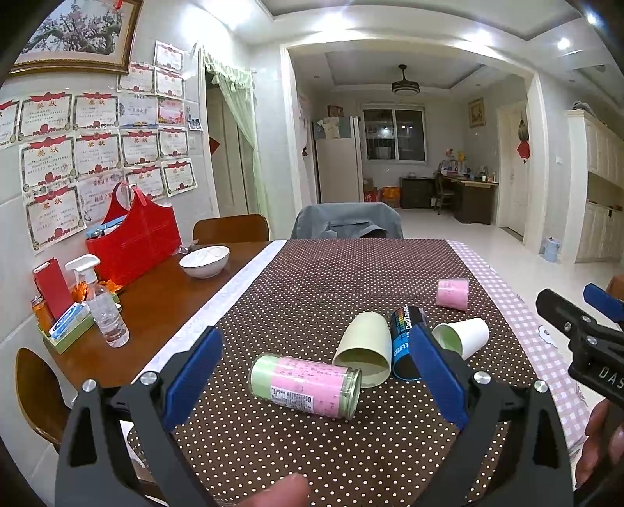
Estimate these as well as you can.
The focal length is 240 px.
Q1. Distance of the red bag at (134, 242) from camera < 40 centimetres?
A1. no

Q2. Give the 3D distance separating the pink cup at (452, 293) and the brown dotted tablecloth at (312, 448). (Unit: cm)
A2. 36.9

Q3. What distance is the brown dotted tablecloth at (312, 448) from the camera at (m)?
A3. 0.219

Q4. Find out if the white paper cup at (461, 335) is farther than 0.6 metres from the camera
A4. no

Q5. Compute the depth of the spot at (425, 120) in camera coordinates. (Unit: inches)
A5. 156.8

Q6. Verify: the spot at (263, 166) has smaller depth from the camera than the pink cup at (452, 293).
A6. no

